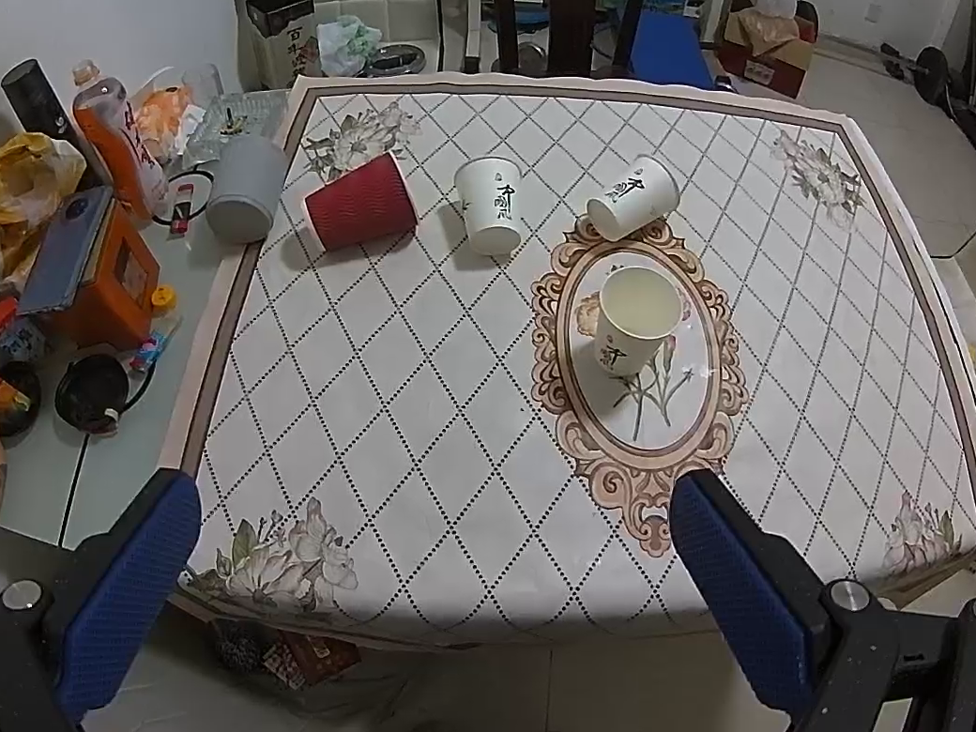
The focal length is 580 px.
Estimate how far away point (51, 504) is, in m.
0.473
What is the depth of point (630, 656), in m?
0.951
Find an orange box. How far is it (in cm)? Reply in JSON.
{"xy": [111, 279], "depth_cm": 51.7}
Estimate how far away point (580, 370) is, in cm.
53.1
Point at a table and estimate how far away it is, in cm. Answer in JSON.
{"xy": [390, 419], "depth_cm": 51.5}
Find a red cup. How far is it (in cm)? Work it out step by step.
Pixel: (359, 215)
Edge pixels: (311, 225), (408, 189)
Size in pixels = sqrt((408 - 311)**2 + (225 - 189)**2) = 103 px
True size ~ 10.8 cm
Depth = focal length * true size / size in pixels = 580 * 10.8 / 103 = 60.8 cm
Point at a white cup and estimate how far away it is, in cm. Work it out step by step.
Pixel: (491, 205)
Edge pixels: (486, 157), (493, 259)
Size in pixels = sqrt((493 - 486)**2 + (259 - 157)**2) = 102 px
True size ~ 11.0 cm
Depth = focal length * true size / size in pixels = 580 * 11.0 / 102 = 62.5 cm
